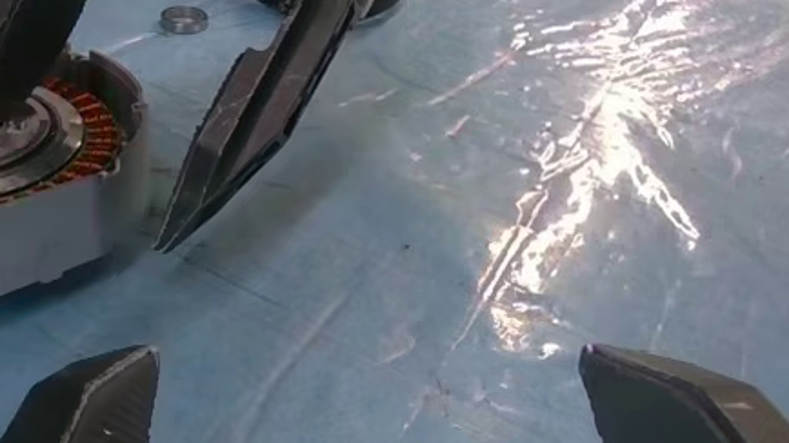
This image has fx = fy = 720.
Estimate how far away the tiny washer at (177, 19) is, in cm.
29.4
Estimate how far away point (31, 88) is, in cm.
18.3
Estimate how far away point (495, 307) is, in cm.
19.7
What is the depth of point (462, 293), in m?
0.20
